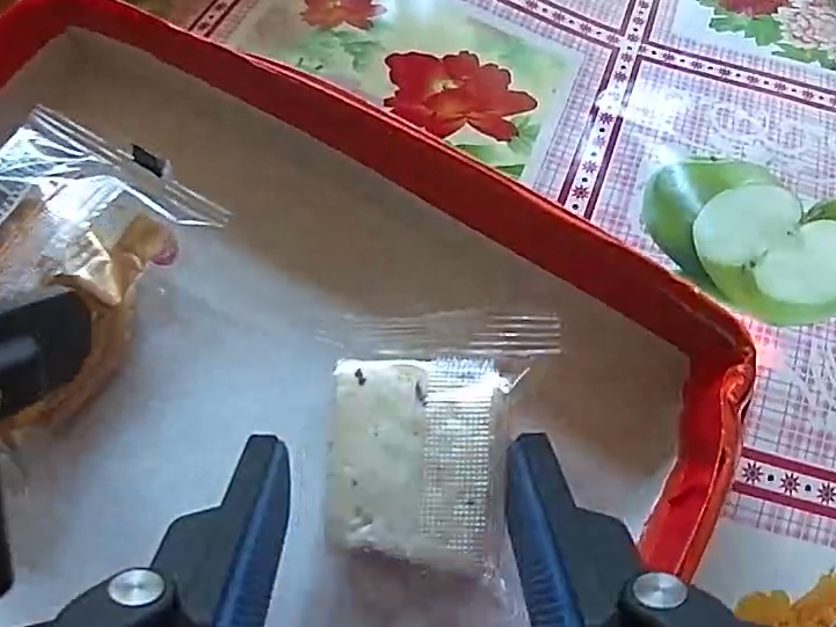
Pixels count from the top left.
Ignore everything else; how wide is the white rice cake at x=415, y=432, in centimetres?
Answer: 2.8
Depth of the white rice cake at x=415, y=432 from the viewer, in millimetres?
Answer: 115
